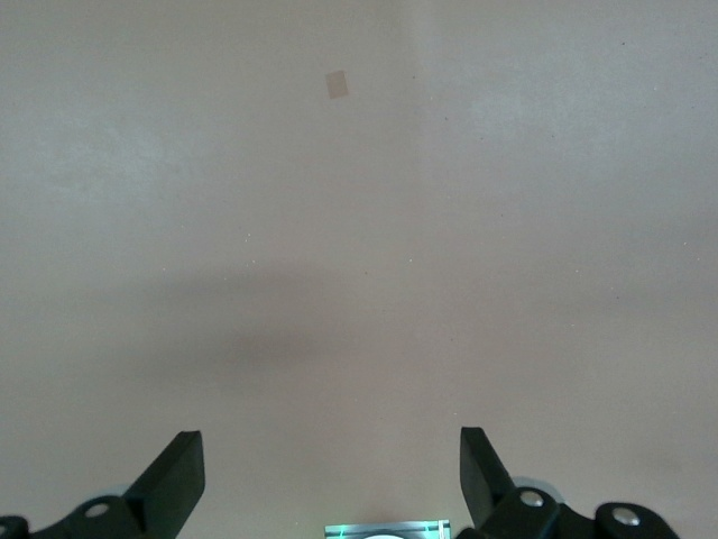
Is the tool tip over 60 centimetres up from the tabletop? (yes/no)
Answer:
no
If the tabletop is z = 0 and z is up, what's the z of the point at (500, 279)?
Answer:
Measured up from the tabletop, the point at (500, 279) is at 0.0 centimetres.
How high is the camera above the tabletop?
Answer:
The lens's height over the tabletop is 57.1 centimetres.
